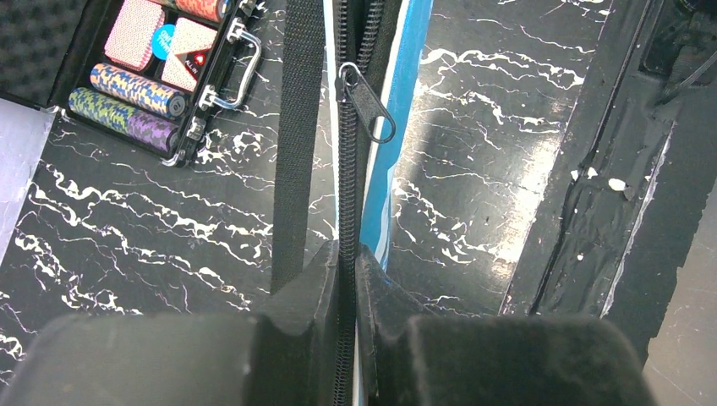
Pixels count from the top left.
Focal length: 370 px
What is the Euclidean distance between the black strap located at (296, 127) and point (528, 68)? Tell me briefly. Write "skip" for anything that's not in the picture. Answer: Straight line: 40cm.
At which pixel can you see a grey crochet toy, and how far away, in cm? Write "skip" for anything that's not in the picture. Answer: skip
